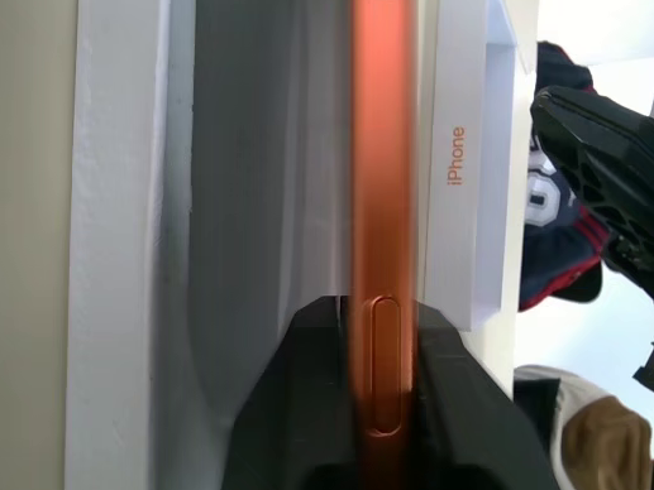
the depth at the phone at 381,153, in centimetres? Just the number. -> 6.6
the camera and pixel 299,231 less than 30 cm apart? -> Yep.
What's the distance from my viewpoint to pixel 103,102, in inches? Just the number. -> 3.6
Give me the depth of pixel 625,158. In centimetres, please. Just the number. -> 15.8
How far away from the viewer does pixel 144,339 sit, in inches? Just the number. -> 3.5
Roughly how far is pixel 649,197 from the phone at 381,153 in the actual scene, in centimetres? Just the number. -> 13.7
